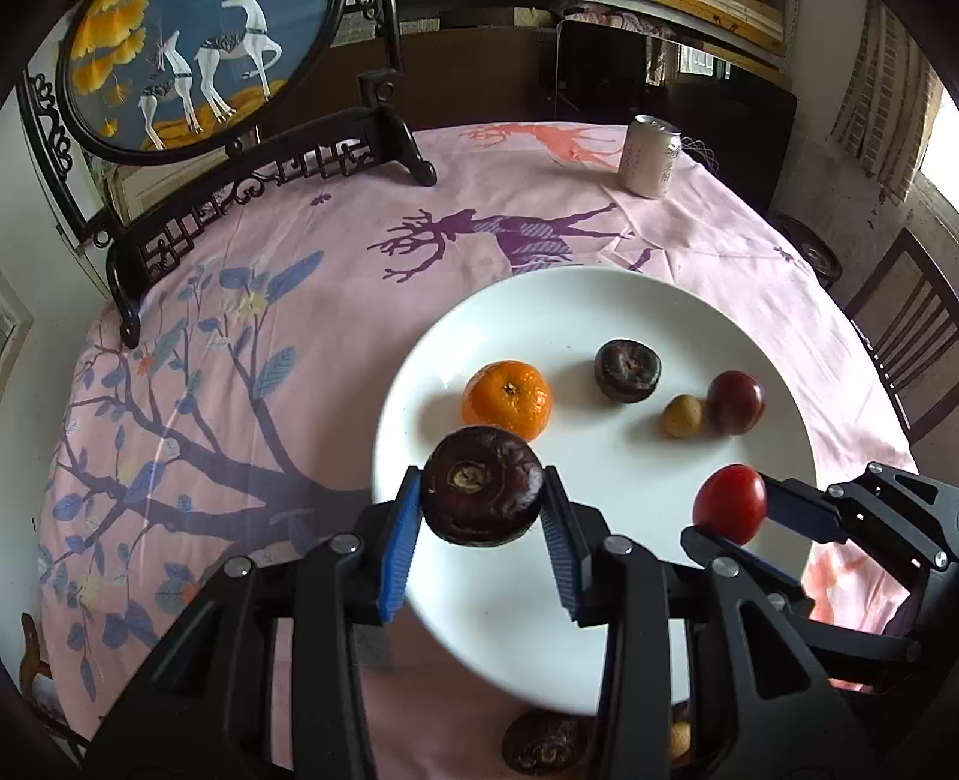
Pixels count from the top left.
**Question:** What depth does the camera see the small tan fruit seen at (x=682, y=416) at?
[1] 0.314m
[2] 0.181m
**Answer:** [2] 0.181m

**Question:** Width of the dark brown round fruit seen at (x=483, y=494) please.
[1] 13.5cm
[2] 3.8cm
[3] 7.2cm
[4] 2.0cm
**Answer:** [2] 3.8cm

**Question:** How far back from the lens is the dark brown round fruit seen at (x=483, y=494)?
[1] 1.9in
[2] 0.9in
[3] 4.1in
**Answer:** [3] 4.1in

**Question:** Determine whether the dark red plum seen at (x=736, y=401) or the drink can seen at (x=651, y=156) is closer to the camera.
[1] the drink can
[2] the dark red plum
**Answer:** [2] the dark red plum

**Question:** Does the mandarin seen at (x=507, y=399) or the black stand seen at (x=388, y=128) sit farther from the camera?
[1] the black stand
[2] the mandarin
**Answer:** [1] the black stand

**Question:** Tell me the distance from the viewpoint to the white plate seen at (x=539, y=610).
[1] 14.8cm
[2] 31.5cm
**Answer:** [1] 14.8cm

